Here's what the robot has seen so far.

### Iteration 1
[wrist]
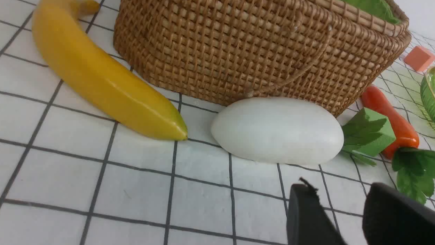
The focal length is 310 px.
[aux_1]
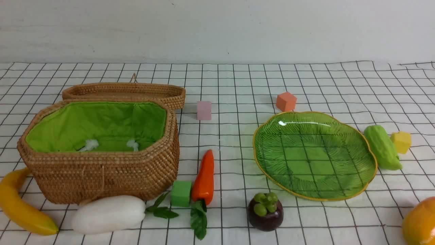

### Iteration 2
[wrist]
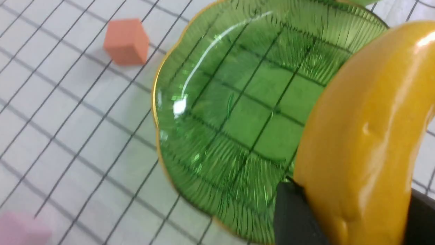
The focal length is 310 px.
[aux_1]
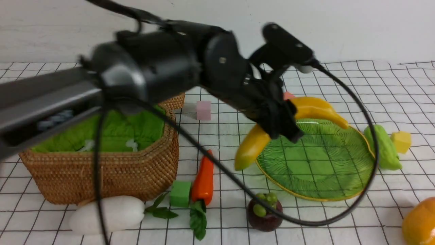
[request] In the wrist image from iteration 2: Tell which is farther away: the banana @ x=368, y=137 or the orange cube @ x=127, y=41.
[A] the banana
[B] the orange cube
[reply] [B]
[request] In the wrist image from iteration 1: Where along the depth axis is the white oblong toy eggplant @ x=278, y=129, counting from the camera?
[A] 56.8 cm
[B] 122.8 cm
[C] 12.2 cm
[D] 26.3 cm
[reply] [D]
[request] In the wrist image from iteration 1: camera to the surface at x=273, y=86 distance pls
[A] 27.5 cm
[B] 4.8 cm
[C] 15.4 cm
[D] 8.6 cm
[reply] [A]
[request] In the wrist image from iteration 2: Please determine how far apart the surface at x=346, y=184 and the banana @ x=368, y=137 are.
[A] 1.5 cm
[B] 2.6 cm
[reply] [A]
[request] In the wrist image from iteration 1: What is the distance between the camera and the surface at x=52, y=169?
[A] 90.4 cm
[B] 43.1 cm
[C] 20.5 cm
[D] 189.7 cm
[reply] [C]
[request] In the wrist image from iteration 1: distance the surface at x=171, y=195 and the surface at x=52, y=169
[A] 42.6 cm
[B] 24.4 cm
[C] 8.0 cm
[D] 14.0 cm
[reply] [C]
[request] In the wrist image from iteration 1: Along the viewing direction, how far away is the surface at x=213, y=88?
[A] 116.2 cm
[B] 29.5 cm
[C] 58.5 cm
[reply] [B]
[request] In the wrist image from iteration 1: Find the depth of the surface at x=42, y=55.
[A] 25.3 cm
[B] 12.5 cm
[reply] [A]
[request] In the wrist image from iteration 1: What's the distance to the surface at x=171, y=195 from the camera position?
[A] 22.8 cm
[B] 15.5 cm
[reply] [A]
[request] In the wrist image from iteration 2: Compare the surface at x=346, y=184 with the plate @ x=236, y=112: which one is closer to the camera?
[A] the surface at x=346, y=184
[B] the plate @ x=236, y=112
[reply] [A]
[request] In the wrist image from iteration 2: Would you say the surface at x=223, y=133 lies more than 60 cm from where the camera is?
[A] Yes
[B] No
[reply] [B]
